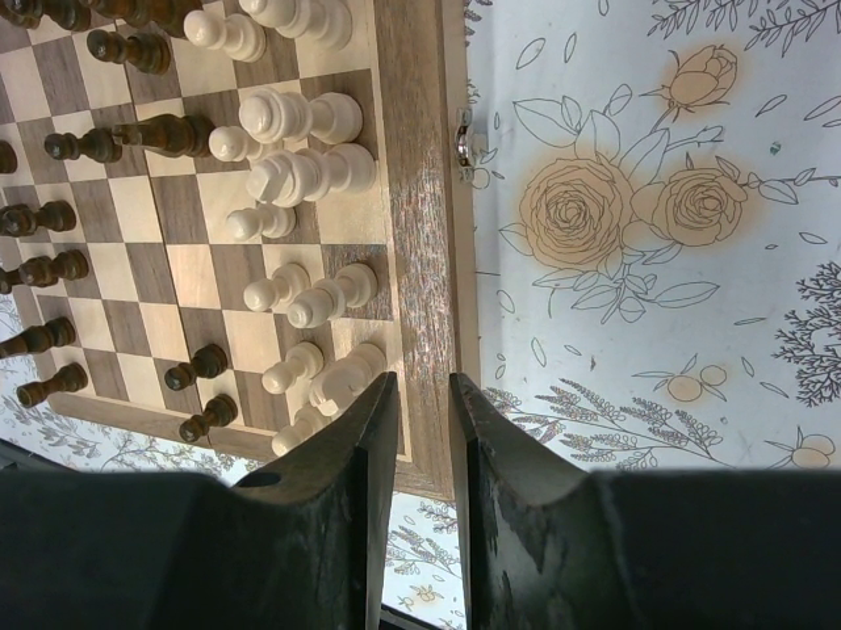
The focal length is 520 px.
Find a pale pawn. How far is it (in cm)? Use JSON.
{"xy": [241, 38], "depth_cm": 18.0}
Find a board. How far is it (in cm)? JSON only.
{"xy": [159, 295], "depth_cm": 25.4}
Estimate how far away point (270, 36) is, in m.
0.187
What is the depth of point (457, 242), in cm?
18.9
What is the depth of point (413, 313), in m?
0.200
